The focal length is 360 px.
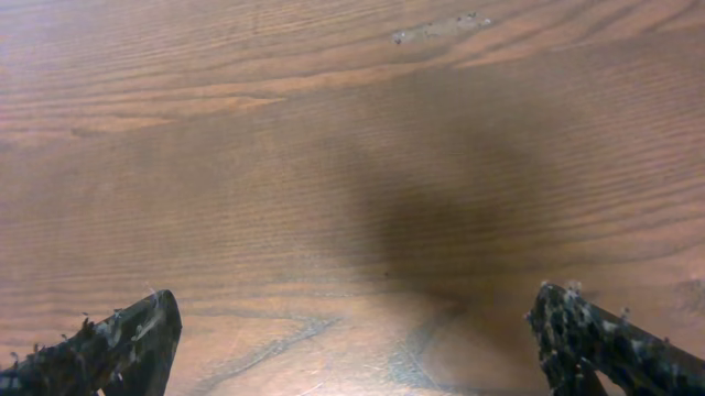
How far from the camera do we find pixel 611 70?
0.859 ft

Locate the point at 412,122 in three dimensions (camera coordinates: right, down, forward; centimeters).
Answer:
(4.8, -5.6, 27.4)

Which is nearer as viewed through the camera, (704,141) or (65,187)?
(704,141)

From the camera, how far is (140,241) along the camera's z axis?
275 mm

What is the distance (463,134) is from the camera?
0.863 feet

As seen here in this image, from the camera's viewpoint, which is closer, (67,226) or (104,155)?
(67,226)

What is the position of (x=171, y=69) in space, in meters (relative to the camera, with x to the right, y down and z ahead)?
(-0.169, -0.120, 0.337)

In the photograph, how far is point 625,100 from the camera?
0.825 ft

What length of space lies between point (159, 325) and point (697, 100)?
34.0cm

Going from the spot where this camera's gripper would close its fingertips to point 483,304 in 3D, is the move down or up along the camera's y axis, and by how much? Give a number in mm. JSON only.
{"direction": "down", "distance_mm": 32}

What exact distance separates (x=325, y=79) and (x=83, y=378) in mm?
275

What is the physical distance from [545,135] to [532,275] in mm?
101

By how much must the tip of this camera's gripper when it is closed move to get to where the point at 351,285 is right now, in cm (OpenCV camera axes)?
(0.2, 2.4, 14.2)

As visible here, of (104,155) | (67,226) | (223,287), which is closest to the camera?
(223,287)

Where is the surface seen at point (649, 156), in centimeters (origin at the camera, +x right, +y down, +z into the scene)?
(19.9, -2.6, 23.5)

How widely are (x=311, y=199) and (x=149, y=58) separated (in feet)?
0.763

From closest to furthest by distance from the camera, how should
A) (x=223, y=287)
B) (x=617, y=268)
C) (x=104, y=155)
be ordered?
1. (x=617, y=268)
2. (x=223, y=287)
3. (x=104, y=155)

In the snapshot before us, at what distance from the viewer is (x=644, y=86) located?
253 millimetres

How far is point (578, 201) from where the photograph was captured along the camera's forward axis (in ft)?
0.761

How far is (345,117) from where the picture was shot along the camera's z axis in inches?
11.23

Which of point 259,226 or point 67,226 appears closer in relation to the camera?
point 259,226

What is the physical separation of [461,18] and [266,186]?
0.217 m

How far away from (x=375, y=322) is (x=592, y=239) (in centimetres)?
14.6

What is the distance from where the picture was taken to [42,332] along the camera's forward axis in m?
0.261

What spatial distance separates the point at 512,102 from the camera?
26.6cm

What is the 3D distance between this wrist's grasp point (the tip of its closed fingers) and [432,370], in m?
0.144

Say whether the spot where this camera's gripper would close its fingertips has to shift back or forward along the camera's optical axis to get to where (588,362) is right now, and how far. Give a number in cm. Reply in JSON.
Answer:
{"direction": "back", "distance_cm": 2.0}
